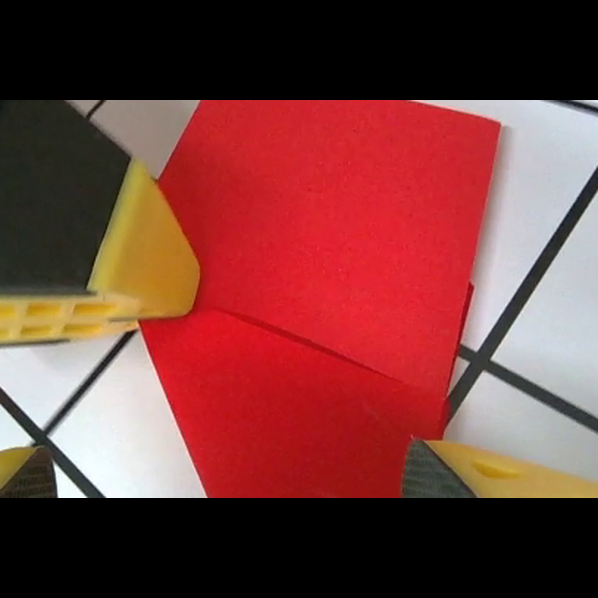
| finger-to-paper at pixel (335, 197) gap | 0.133 meters |
